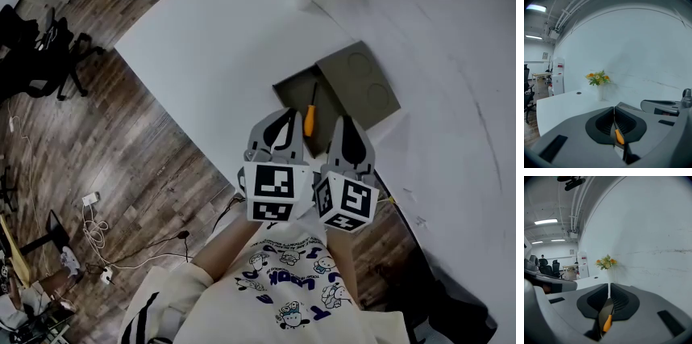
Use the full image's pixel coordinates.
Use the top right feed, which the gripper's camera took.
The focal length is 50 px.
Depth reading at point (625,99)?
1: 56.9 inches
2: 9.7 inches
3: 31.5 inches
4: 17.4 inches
4
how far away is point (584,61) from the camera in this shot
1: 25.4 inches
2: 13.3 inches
1
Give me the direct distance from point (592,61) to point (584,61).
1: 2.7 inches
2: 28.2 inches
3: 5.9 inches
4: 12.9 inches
3
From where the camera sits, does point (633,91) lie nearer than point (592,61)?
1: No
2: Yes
2
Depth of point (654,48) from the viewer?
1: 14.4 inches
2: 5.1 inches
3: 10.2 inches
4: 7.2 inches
3
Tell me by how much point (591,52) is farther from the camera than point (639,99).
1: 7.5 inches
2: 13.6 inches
1
